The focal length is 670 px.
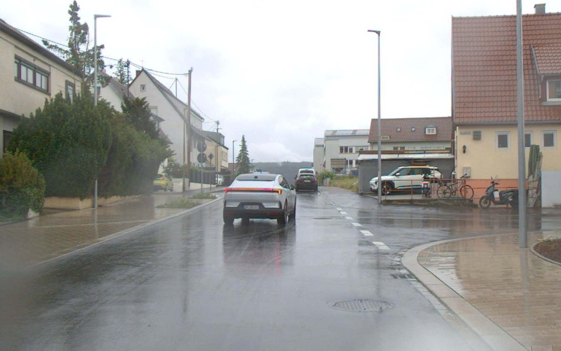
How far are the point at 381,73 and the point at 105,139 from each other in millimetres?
13146

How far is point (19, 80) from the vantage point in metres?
30.0

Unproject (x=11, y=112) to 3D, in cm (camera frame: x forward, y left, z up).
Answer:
(2871, 1121, 251)

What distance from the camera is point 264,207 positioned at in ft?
66.5

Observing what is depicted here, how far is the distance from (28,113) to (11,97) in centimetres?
211

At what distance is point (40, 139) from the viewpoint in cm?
2734

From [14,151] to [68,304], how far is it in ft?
20.4

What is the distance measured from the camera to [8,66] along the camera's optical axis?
28472 millimetres

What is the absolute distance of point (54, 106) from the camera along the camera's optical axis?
34.2m

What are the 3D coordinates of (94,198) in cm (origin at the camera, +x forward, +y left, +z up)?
(2956, 803, -94)

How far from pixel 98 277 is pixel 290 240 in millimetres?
11120

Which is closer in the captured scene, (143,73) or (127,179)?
(127,179)

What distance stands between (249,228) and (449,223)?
45.9ft

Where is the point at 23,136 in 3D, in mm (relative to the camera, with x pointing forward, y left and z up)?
(27601, 10263, 1483)

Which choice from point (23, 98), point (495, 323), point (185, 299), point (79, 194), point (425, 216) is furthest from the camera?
point (425, 216)

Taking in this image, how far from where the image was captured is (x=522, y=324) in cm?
660

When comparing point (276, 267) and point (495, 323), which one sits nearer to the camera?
point (495, 323)

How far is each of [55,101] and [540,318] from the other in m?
31.2

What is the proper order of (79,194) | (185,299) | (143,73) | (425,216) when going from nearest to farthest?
(185,299)
(79,194)
(425,216)
(143,73)

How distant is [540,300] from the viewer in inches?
305

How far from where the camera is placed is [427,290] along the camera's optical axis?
29.4 ft

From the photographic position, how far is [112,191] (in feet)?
106

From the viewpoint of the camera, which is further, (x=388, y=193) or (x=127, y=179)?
(x=388, y=193)
